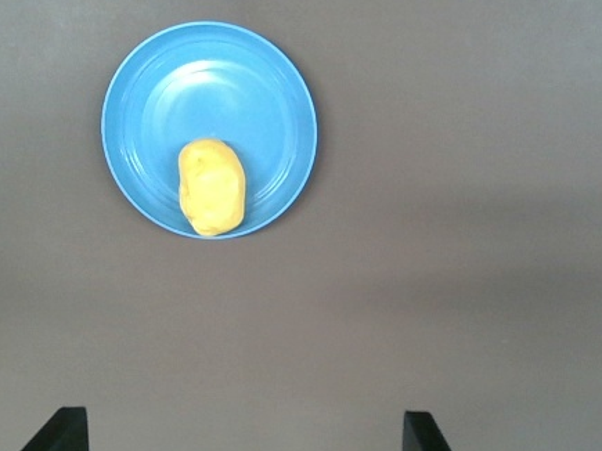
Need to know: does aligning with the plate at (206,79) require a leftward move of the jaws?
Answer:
yes
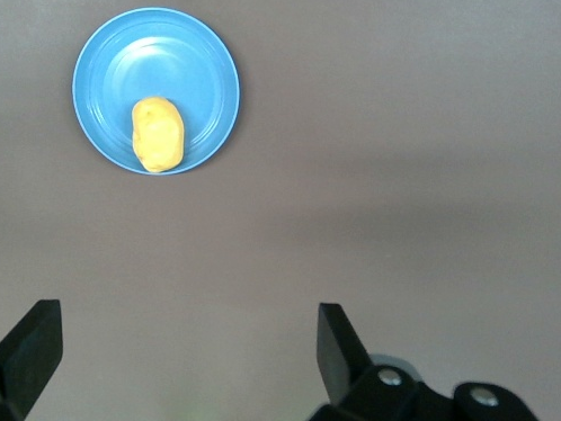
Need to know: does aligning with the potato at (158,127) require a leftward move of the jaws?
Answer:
yes
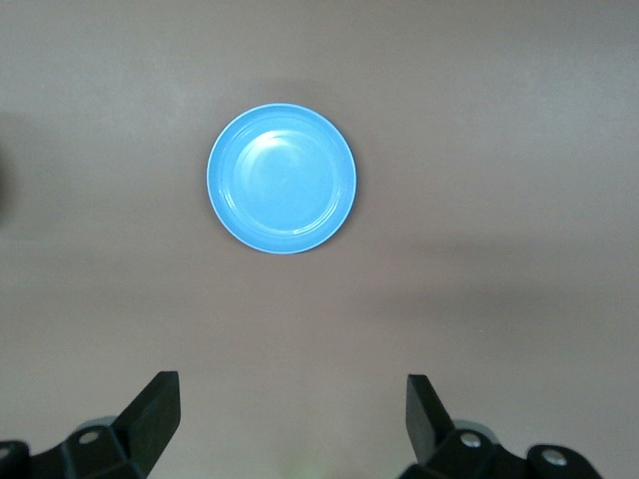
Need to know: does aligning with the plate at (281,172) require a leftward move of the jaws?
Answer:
yes
